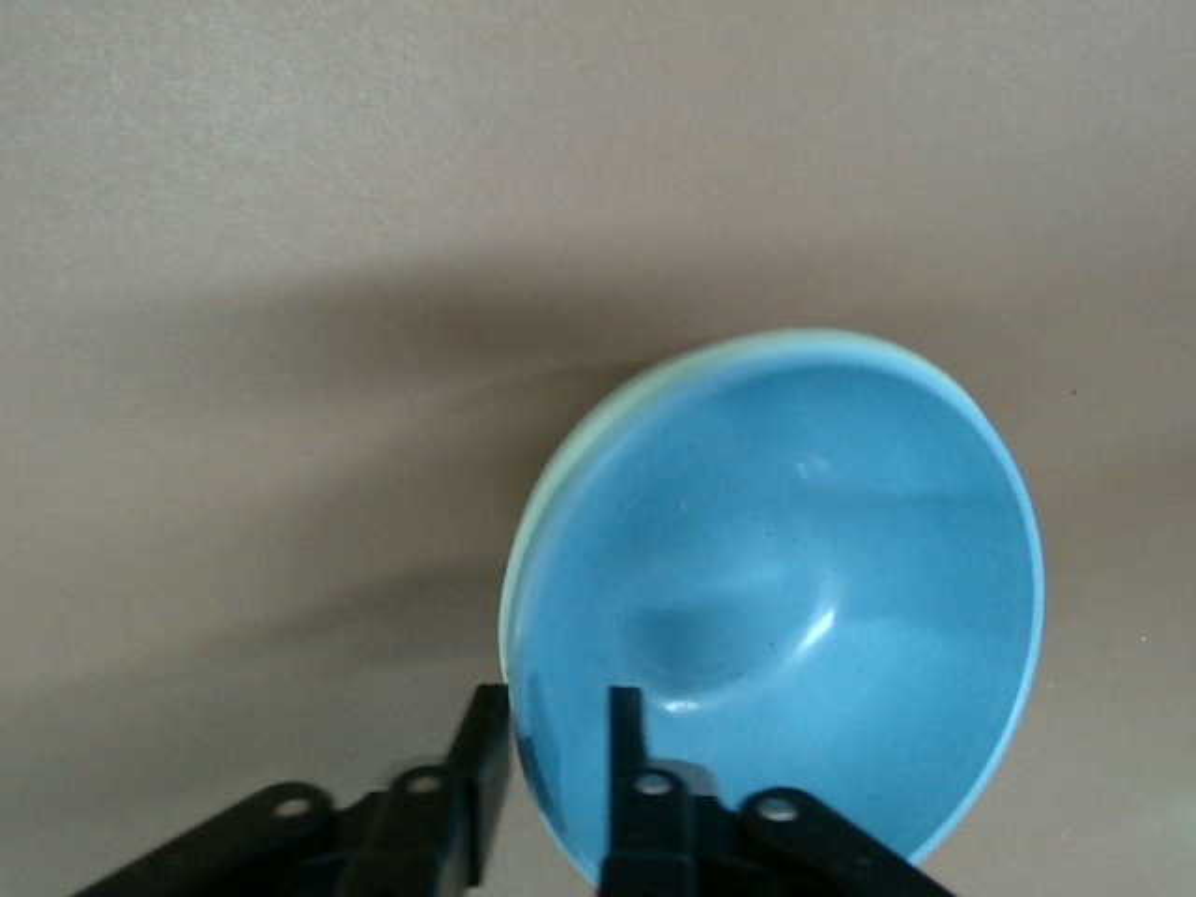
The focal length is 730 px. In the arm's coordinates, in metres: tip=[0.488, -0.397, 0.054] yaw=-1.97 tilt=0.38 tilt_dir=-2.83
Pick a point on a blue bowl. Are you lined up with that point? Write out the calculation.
Blue bowl: at (782, 537)
Going straight down, the gripper lands at: (554, 716)
Error right in the image ≈ 0.076 m
Error up in the image ≈ 0.017 m
Image right, in the arm's axes = (cos(yaw), sin(yaw)) = (cos(-1.97), sin(-1.97)) = (-0.389, -0.921)
Image up, in the arm's axes = (-sin(yaw), cos(yaw)) = (0.921, -0.389)
Move = error right × image right + error up × image up = 0.076 × (-0.389, -0.921) + 0.017 × (0.921, -0.389) = (-0.014, -0.077) m
Target = tip + move = (0.488, -0.397) + (-0.014, -0.077) = (0.474, -0.474) m
Length of the move = √((-0.014)² + (-0.077)²) = 0.078 m
Lined up (within 0.02 m)? 0.078 ≥ 0.02, so no
